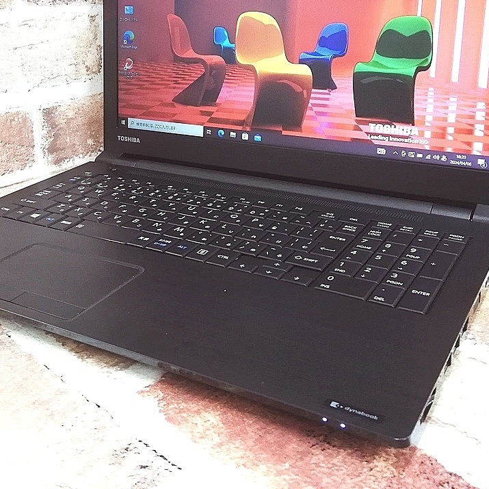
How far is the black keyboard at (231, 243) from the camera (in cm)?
47.9
